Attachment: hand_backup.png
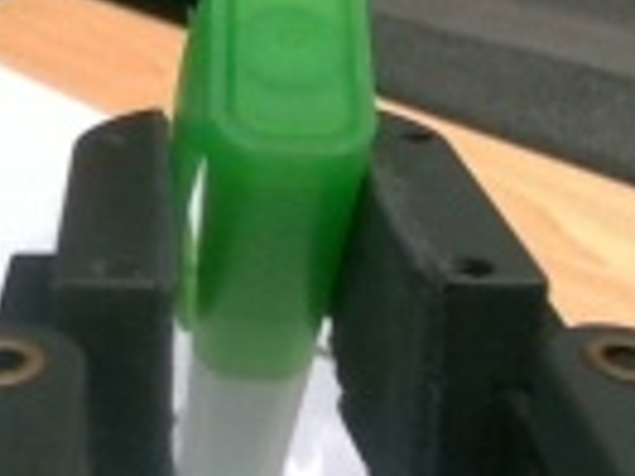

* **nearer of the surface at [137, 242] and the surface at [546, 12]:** surface at [137, 242]
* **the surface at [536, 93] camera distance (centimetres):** 160.1
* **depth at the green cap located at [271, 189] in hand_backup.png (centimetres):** 9.1
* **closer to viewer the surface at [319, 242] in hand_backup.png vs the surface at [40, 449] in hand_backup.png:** surface at [40, 449] in hand_backup.png
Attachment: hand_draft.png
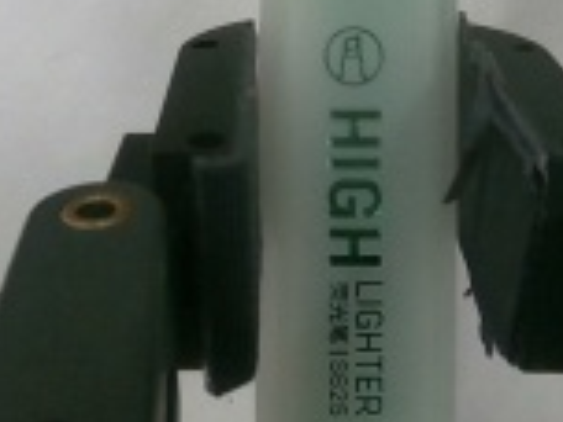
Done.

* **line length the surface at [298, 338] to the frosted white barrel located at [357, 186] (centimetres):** 2.0
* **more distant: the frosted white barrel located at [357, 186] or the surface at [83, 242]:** frosted white barrel located at [357, 186]
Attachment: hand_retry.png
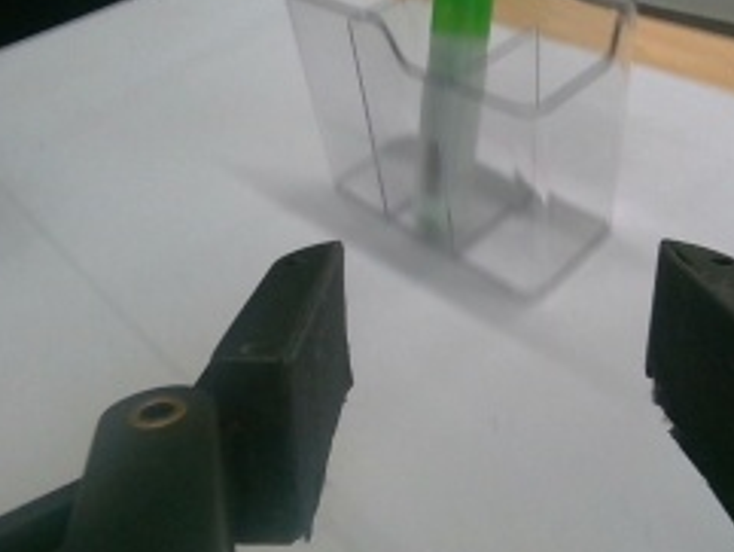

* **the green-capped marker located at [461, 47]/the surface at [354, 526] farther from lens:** green-capped marker located at [461, 47]
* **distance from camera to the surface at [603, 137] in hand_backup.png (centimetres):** 151.8
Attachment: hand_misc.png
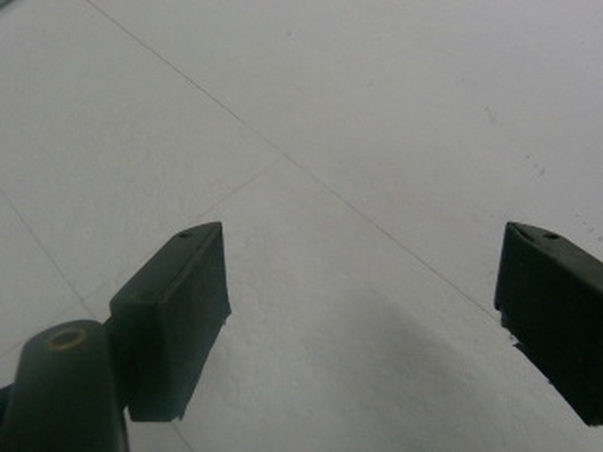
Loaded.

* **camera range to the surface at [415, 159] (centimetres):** 17.3
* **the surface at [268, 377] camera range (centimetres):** 12.6
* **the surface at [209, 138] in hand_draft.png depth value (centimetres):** 8.2
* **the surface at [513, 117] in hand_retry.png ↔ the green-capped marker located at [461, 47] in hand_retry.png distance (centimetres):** 7.4
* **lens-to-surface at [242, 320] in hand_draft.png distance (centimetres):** 8.2
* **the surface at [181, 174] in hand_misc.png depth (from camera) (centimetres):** 16.8
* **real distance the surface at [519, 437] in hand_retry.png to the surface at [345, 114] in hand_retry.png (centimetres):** 14.9
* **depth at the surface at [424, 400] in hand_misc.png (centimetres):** 12.2
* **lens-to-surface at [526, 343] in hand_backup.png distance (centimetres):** 7.9
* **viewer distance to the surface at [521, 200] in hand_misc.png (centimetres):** 16.1
